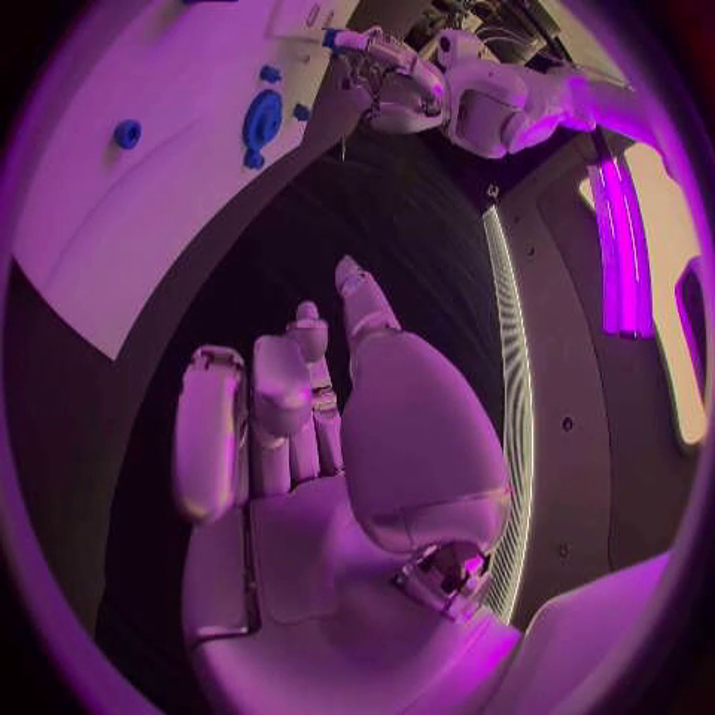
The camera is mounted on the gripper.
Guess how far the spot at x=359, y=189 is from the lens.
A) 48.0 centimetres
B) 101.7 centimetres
B)
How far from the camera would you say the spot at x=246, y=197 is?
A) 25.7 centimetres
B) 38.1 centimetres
A)
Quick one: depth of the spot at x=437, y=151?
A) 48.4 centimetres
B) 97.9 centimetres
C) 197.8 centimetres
C)
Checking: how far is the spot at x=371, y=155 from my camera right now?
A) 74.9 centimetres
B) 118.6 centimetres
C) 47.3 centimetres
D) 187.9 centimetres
B)
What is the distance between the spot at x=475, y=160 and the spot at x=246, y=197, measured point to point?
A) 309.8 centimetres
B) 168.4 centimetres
A)
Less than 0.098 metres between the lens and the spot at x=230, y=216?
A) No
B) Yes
A)
